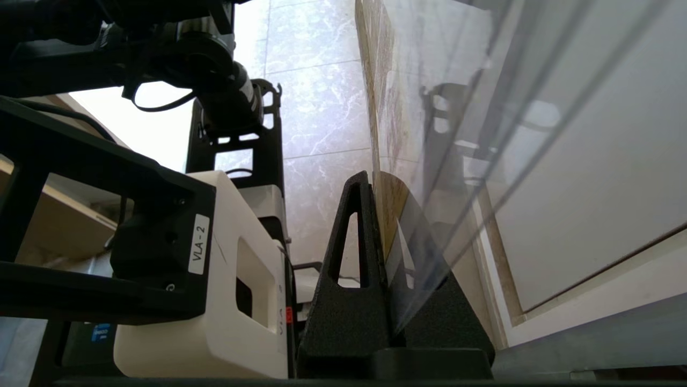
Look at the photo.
For this image, is pixel [516, 337] less than 89 inches away from the camera? Yes or no?
Yes

In the actual world, pixel [613, 197] is how far from pixel [268, 29], in inches? Round it.
Around 81 inches

distance camera pixel [211, 232]
I need it in inches. Round it.
Around 9 inches

In terms of distance to the camera, which is greater: pixel [281, 18] or pixel [253, 93]?
Pixel [281, 18]

How far apart are pixel [165, 122] and pixel [516, 337] in real space, point to point, in inches? Round it.
Around 70 inches

Looking at this photo, what's the depth of pixel [268, 29], in inches? Round it.
Around 83 inches

Pixel [165, 122] vs pixel [613, 197]: is the first one nearer the camera? Yes or no?
No

